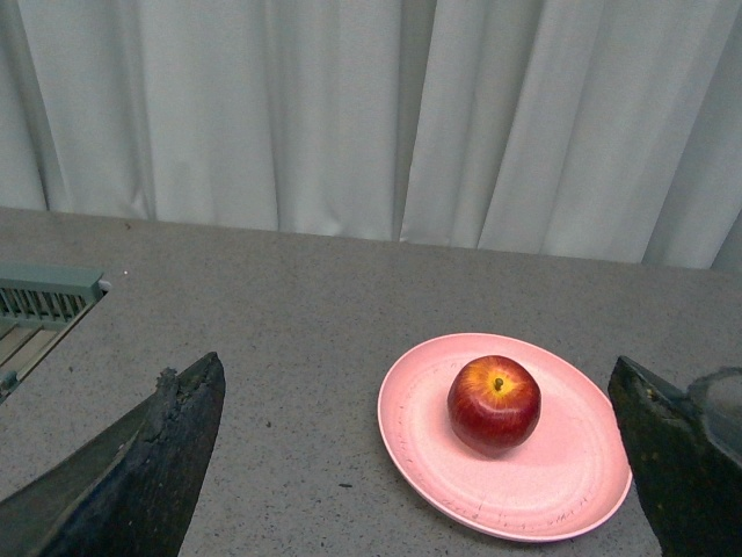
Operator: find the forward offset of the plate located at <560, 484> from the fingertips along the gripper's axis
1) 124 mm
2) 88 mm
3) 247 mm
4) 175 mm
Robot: 4
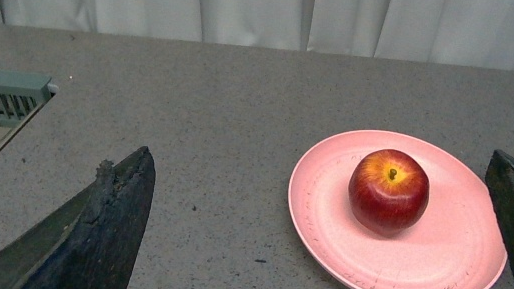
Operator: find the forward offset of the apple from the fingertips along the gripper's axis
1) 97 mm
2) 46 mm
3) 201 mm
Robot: 3
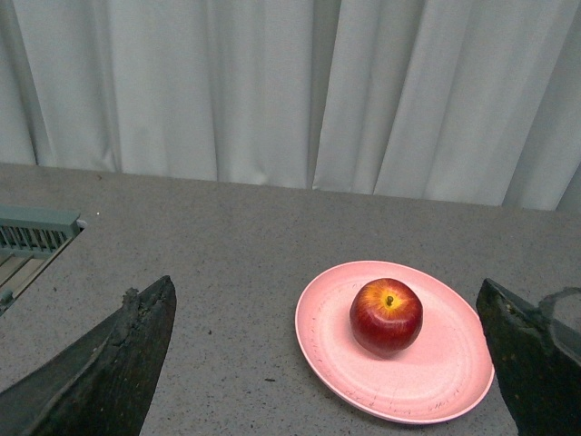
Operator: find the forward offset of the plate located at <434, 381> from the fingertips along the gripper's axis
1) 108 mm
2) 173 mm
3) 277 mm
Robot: 2
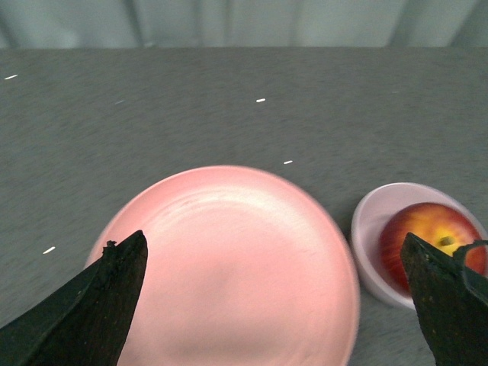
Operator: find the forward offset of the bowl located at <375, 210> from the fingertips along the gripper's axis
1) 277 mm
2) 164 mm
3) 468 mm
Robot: 2
